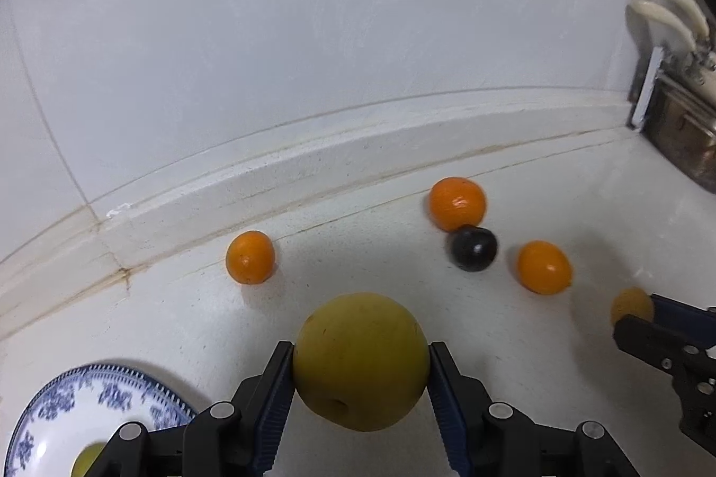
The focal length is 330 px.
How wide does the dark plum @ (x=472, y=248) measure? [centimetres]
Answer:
3.3 cm
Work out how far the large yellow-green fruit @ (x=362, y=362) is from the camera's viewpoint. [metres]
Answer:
0.096 m
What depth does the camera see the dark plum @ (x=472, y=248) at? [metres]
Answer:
0.183 m
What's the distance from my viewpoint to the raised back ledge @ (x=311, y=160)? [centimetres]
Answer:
22.4 cm
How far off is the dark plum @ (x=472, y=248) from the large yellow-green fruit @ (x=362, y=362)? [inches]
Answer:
4.6 in
